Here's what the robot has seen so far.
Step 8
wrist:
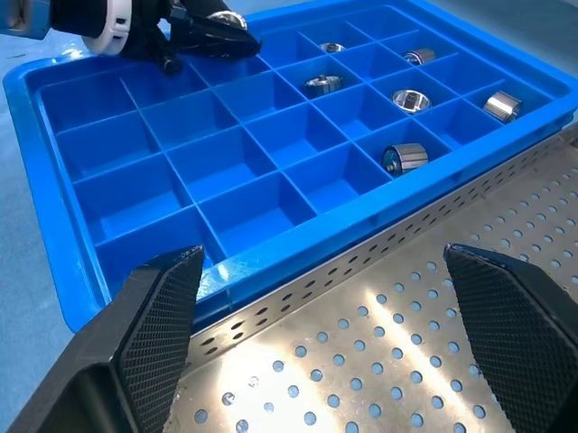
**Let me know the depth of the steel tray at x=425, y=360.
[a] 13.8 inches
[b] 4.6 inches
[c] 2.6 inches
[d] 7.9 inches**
d

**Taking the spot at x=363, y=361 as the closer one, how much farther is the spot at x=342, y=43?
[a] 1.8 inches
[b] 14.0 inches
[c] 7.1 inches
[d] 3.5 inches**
c

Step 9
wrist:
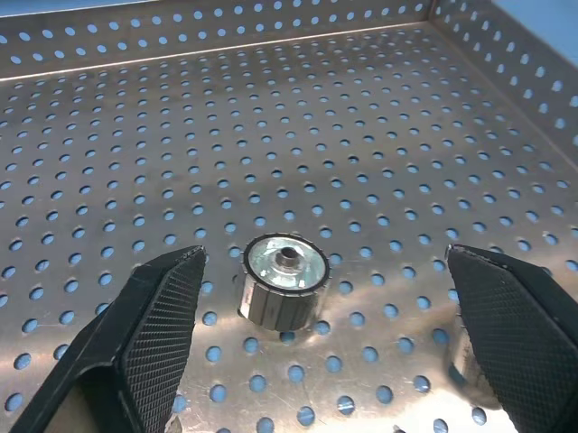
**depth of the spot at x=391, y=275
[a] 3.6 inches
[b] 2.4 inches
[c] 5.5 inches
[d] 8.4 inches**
d

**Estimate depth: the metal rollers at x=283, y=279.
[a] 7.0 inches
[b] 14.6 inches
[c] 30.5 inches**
a

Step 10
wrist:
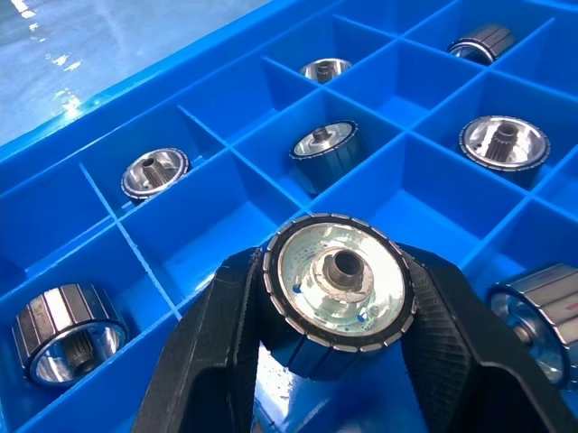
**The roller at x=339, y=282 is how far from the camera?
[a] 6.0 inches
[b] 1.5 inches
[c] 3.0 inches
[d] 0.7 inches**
c

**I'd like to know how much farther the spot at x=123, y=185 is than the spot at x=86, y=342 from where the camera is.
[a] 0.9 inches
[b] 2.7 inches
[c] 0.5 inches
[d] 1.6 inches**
d

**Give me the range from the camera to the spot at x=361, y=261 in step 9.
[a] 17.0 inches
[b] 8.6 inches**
b

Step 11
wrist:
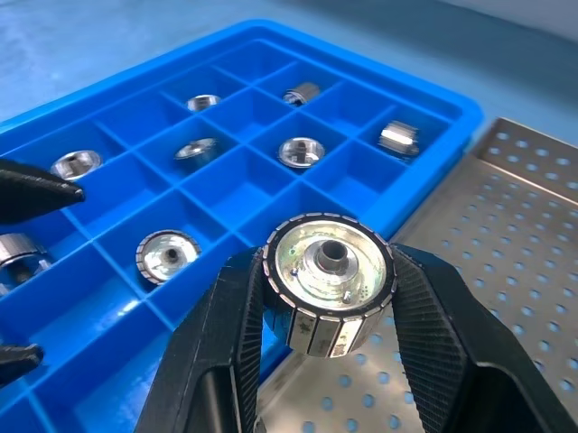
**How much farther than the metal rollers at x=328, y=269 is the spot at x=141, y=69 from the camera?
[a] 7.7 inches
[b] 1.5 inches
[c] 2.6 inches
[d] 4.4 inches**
a

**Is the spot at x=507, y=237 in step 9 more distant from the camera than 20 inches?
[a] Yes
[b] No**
b

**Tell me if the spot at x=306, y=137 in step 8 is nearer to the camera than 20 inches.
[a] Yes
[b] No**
a

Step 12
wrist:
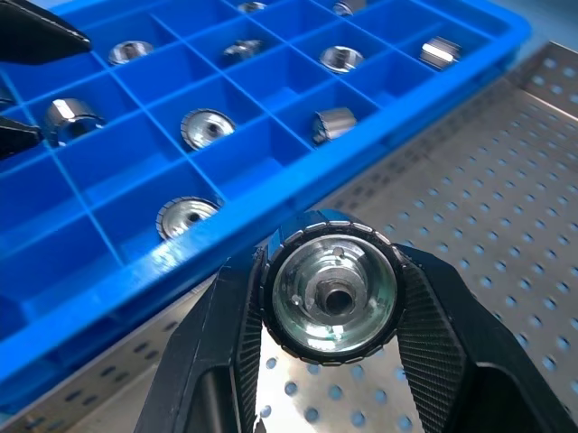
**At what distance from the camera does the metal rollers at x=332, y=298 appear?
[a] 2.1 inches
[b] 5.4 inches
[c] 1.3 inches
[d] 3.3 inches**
d

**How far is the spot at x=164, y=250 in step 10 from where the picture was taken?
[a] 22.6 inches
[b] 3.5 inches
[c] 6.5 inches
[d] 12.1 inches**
c

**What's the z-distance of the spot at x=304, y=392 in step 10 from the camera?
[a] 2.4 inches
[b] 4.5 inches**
b

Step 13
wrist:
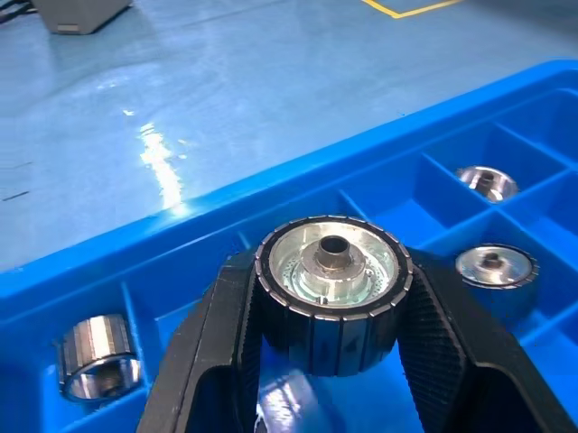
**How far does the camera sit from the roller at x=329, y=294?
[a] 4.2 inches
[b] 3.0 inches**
b

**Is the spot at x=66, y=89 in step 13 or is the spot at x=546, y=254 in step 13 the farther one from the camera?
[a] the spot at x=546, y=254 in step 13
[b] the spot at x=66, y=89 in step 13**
b

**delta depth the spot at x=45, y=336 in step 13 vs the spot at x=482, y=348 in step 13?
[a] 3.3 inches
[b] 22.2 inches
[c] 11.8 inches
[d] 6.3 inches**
a

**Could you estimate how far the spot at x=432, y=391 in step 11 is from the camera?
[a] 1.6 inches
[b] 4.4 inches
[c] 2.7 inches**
c

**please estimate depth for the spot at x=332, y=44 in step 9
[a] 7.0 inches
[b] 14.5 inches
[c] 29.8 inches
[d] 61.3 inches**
b

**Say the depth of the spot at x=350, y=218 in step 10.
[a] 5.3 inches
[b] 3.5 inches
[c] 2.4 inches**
b

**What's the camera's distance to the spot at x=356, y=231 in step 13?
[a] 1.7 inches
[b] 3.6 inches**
b

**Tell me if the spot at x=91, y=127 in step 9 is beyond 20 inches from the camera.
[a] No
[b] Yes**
a

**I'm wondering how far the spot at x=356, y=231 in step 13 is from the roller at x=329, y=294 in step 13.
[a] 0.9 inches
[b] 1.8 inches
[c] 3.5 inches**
a

